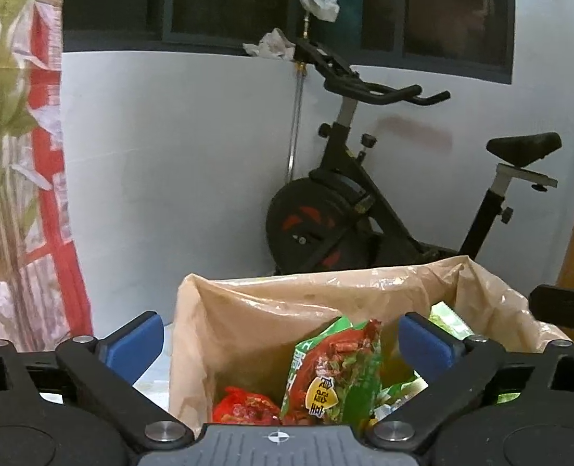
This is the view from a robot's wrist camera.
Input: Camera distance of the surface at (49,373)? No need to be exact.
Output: 8 cm
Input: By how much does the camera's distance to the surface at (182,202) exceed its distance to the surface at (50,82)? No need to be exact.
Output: 75 cm
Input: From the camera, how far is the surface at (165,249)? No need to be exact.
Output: 132 cm
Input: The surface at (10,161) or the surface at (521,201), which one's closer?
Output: the surface at (10,161)
